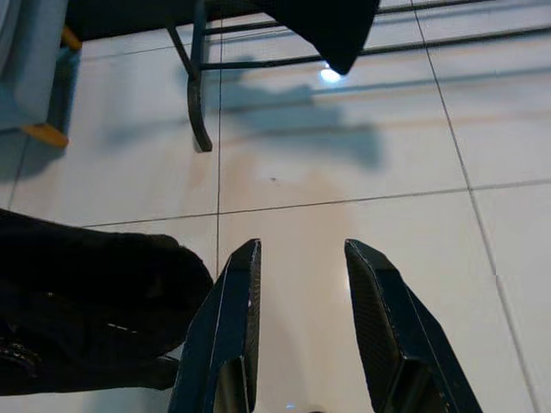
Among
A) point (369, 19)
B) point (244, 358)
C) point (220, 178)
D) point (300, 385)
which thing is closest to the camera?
point (244, 358)

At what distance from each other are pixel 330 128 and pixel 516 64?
0.51 meters

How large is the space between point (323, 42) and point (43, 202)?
81.6 cm

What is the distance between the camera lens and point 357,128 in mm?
886

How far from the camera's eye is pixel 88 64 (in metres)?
1.10

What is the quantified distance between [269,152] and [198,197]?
214 millimetres

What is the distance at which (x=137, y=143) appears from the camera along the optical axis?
0.96 metres

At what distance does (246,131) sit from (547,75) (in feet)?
2.54

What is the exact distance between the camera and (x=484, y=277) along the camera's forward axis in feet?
2.38

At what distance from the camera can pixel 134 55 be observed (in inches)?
42.97

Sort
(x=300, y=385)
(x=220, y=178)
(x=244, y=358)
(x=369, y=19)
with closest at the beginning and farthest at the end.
1. (x=244, y=358)
2. (x=369, y=19)
3. (x=300, y=385)
4. (x=220, y=178)

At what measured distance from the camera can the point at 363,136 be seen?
0.88 meters

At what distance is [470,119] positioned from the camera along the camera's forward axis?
85.5 centimetres

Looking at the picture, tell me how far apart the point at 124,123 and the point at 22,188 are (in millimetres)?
322

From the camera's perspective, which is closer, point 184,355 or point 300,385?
point 184,355

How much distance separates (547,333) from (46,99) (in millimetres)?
1208

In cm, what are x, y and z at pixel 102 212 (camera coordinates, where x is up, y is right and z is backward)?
(-2.3, -44.3, -89.1)

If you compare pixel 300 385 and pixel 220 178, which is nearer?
pixel 300 385

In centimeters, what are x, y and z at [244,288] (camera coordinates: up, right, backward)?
(-2.0, -0.7, -8.1)

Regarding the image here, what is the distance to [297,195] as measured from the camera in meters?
0.84

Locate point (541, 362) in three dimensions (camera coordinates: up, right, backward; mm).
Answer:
(-302, 504, -658)

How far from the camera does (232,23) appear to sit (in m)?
1.07

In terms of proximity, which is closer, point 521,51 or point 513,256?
point 513,256
